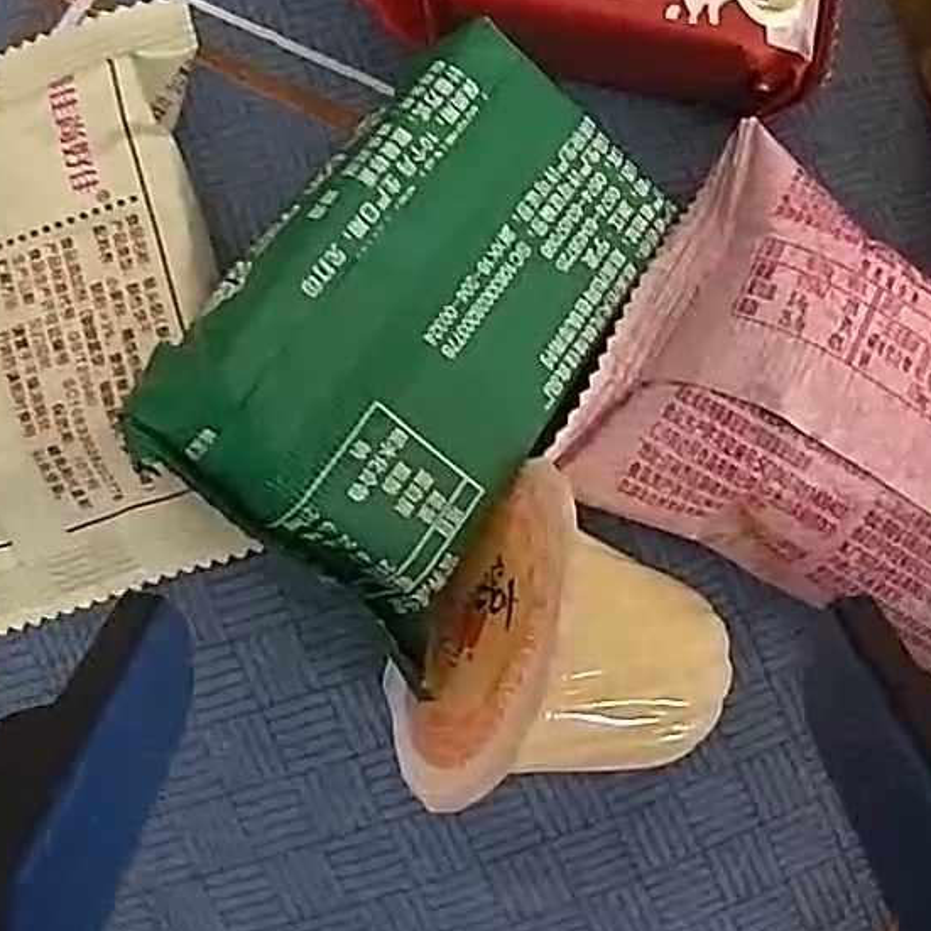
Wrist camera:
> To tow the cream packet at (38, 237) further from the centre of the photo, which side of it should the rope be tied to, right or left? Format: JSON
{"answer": "left"}
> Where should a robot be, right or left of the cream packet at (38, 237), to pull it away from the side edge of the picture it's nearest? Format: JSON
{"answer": "right"}
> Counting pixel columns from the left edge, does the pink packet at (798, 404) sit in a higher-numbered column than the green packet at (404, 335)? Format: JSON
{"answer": "yes"}
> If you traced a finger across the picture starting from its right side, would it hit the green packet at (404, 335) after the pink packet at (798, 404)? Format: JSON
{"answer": "yes"}
